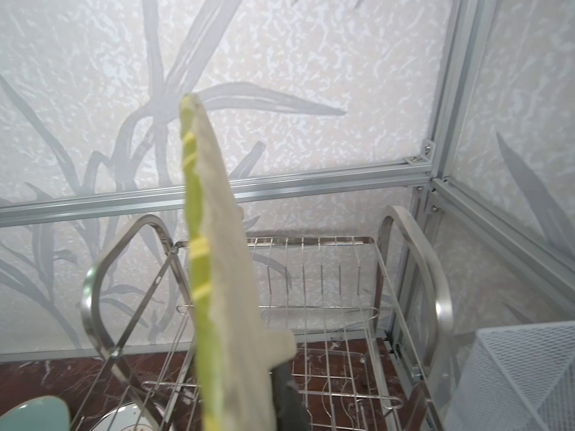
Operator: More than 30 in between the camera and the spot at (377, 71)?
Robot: No.
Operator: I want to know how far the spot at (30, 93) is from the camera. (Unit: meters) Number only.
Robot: 0.356
